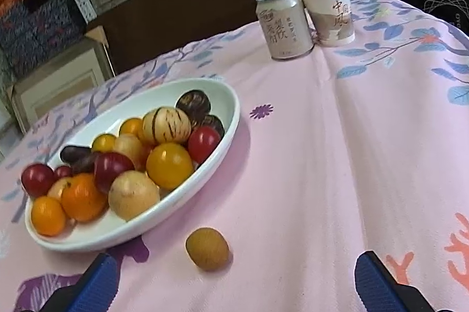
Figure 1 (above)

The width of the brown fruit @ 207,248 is 25 mm.
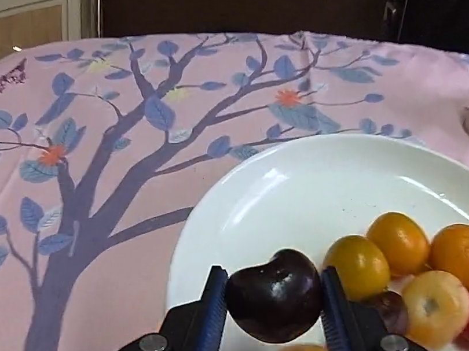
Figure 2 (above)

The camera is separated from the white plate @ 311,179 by 247 mm.
